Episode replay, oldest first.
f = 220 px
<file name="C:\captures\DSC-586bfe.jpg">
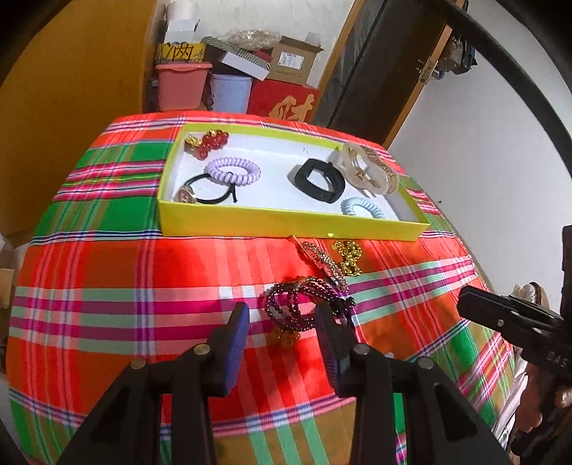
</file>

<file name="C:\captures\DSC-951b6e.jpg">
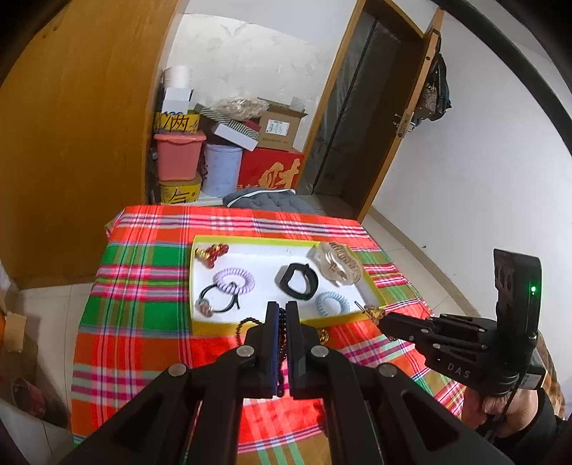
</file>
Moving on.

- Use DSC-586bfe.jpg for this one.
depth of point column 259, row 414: 3.9 in
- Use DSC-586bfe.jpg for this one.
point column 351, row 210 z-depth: 8.8 in
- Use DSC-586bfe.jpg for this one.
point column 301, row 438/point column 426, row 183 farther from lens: Point column 426, row 183
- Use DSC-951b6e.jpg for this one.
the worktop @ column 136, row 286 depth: 9.6 in
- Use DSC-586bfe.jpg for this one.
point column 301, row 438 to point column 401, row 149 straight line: 86.4 in
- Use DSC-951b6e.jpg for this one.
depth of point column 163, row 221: 14.3 in
